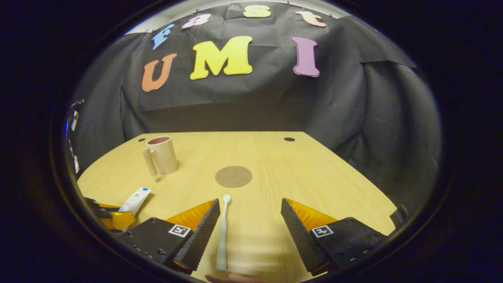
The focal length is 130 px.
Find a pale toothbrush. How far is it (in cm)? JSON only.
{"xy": [223, 232], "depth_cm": 14.0}
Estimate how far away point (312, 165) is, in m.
0.335
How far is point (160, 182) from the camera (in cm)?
23.9
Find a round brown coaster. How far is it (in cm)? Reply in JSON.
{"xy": [233, 176], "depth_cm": 29.1}
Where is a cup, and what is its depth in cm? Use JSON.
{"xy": [162, 155], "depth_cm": 25.6}
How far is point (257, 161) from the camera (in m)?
0.368
